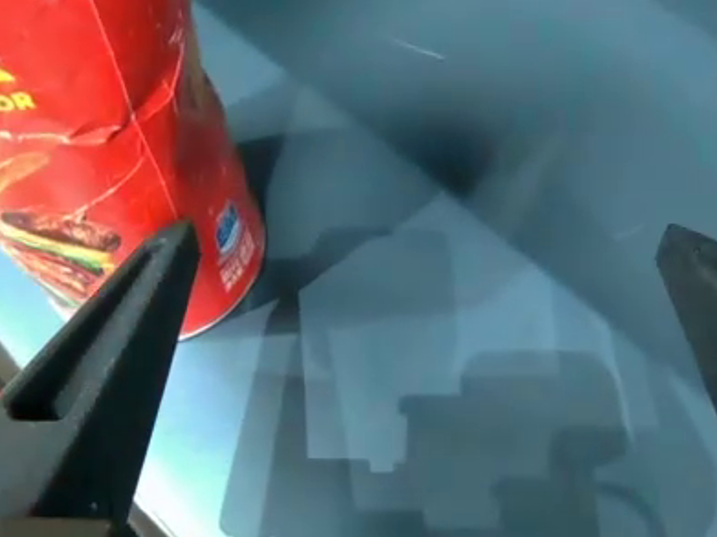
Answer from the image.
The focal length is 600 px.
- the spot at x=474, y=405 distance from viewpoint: 190 millimeters
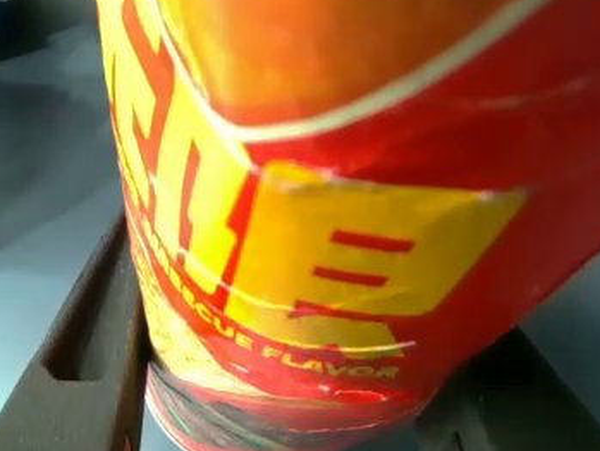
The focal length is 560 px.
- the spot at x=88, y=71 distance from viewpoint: 298 millimeters
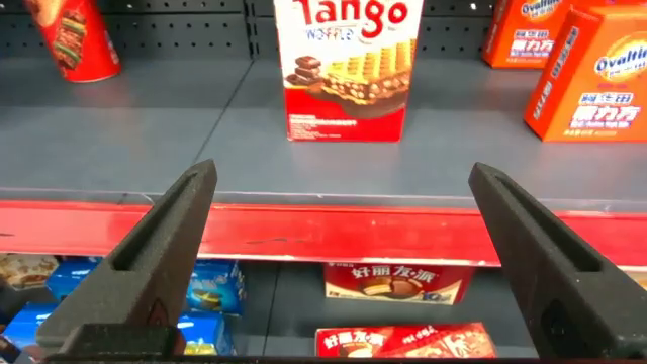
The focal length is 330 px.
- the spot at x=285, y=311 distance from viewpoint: 581 millimeters
